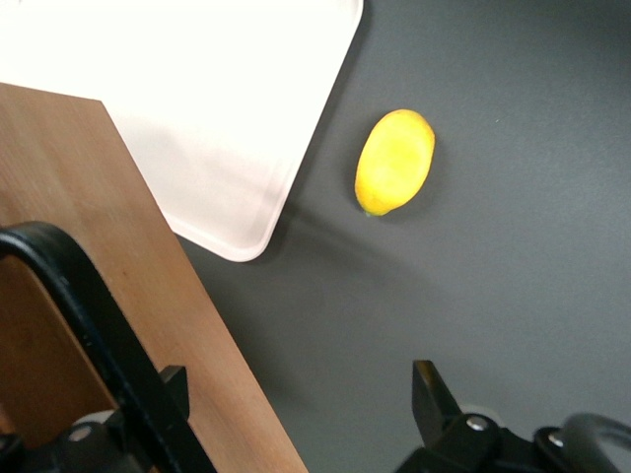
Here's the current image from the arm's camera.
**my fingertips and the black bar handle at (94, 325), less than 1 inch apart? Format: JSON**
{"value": false}

